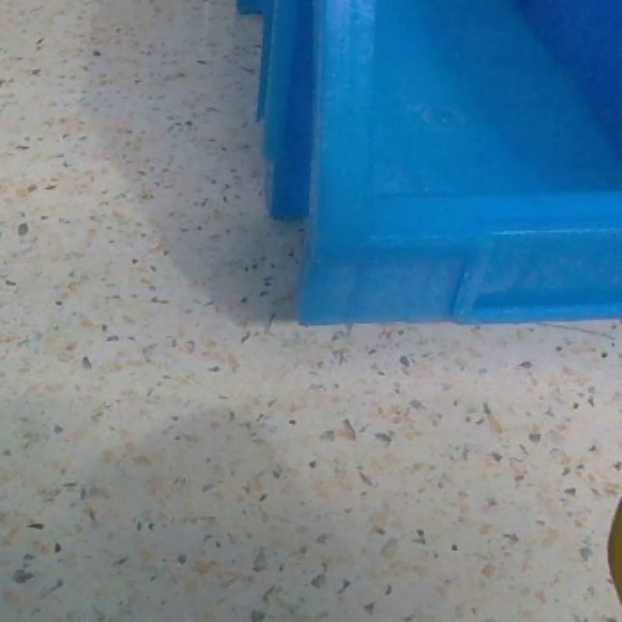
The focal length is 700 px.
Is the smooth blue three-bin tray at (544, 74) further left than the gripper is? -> no
